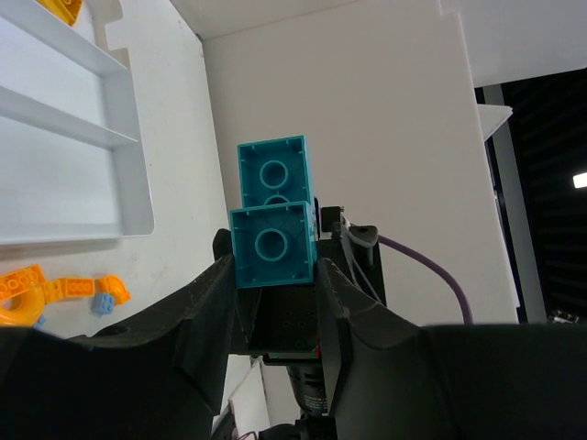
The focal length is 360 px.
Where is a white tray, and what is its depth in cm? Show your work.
Position in the image: (74, 183)
Endpoints: (77, 34), (77, 239)
Size in the image = 239 - 34 = 205 px
Real size: about 18.2 cm
Distance = focal length * real size / size in the image = 360 * 18.2 / 205 = 32.0 cm
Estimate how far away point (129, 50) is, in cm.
45.9
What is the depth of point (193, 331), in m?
0.08
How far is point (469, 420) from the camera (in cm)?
3.0
